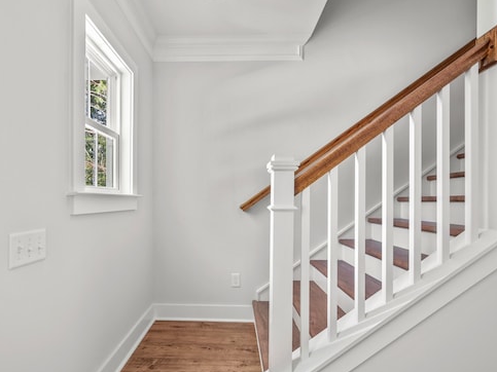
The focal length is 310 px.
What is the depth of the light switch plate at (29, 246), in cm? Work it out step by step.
Endpoints: (44, 228), (9, 268)
Actual size ≈ 18.1 cm
Size in the image = √((44 − 9)² + (268 − 228)²) = 53 px
Distance from the camera = focal length × actual size / size in the image = 310 × 18.1 / 53 = 105.9 cm
